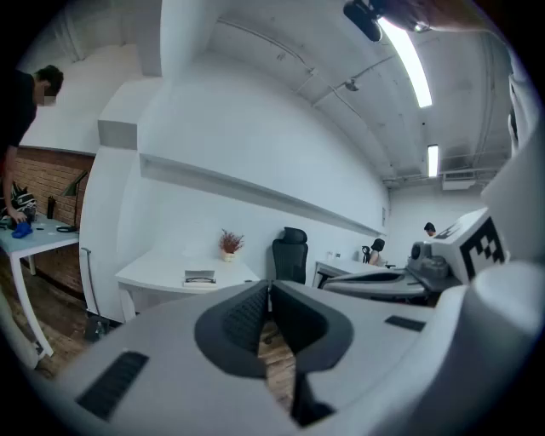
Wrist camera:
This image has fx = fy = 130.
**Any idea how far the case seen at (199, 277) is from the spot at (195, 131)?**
1.07 metres

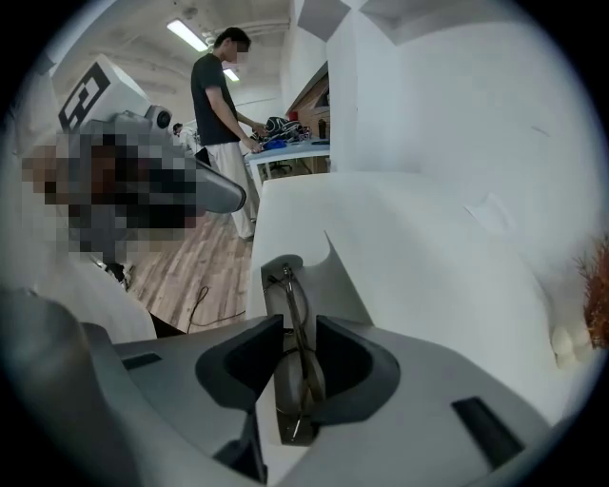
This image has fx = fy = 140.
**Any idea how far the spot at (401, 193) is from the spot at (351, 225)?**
0.21 metres

